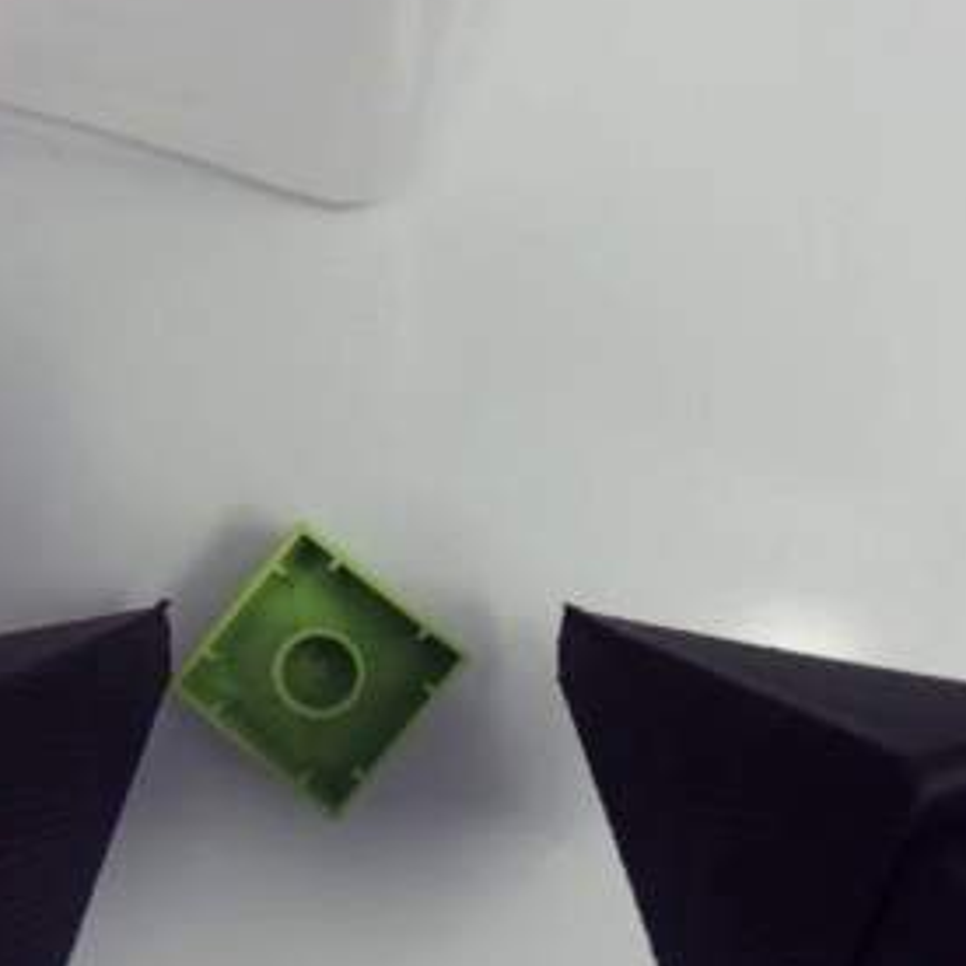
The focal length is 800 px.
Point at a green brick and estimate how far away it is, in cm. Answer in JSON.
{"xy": [316, 673], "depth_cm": 11.2}
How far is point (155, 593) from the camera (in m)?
0.13
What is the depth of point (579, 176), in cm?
15.5
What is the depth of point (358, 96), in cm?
16.0
